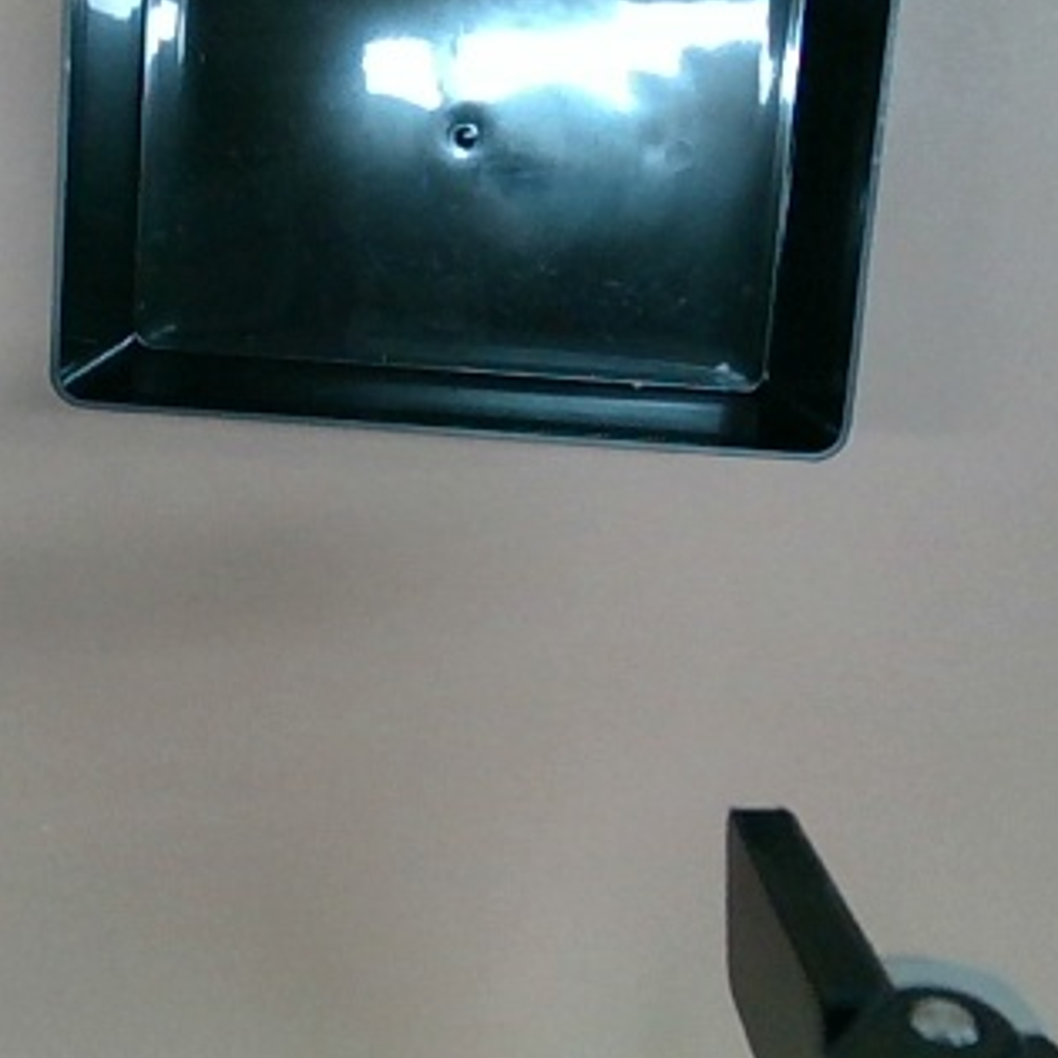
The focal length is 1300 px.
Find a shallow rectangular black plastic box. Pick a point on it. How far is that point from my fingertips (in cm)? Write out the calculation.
Where the fingertips would meet: pixel (346, 837), depth: about 16.4 cm
Shallow rectangular black plastic box: pixel (471, 115), depth: about 59.9 cm
Forward = object depth - fingertip depth = 59.9 - 16.4 = 43.5 cm
Right of the fingertips: about 2.9 cm
Down from the fingertips: about -17.4 cm
Distance = sqrt(forward^2 + right^2 + down^2) = sqrt(43.5^2 + 2.9^2 + (-17.4)^2) = 46.9 cm
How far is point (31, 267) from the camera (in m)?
0.611
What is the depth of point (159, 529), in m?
0.628
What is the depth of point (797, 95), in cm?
59.4
